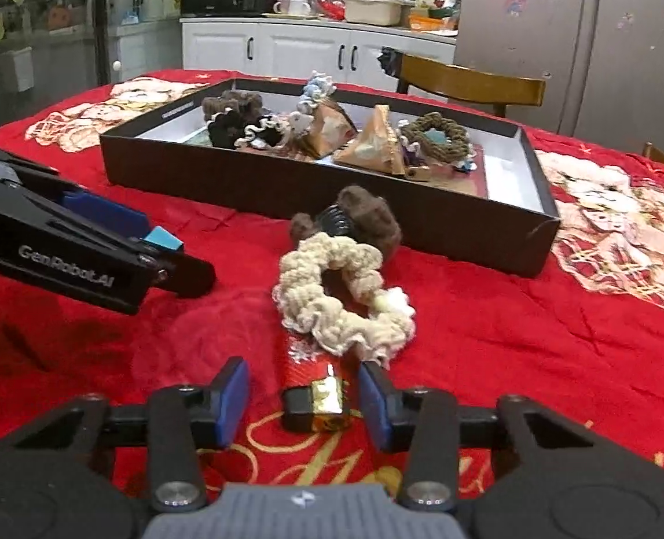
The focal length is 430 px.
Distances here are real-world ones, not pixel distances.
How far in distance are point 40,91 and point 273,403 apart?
1.87 meters

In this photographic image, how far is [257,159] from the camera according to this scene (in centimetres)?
25.3

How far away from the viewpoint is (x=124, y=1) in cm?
158.9

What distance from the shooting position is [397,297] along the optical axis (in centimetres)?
20.1

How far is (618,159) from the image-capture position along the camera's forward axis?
1.483ft

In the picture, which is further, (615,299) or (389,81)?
(389,81)

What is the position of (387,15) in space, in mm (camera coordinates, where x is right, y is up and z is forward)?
(257, 1106, 1640)

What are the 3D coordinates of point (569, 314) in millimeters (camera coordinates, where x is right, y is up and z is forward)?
(133, -25, 214)

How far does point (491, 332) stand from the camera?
19.8 centimetres

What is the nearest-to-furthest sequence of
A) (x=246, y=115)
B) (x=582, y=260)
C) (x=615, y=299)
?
(x=615, y=299) → (x=582, y=260) → (x=246, y=115)

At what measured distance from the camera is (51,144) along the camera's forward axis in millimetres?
375

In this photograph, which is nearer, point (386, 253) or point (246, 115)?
point (386, 253)

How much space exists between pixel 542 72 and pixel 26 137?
137.8 centimetres

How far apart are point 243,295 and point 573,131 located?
140.8cm

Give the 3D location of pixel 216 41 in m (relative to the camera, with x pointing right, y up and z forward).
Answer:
(-0.545, 1.108, 1.834)

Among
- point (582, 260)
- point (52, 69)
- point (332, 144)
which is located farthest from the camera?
point (52, 69)

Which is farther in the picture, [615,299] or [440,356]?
[615,299]

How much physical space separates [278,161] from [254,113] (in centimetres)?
17.9

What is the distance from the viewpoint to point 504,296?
22.3 centimetres

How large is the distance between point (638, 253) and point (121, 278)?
0.34 m

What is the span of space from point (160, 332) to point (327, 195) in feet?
0.41

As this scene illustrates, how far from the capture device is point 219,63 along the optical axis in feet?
6.23

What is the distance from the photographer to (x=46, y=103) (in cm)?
142.7
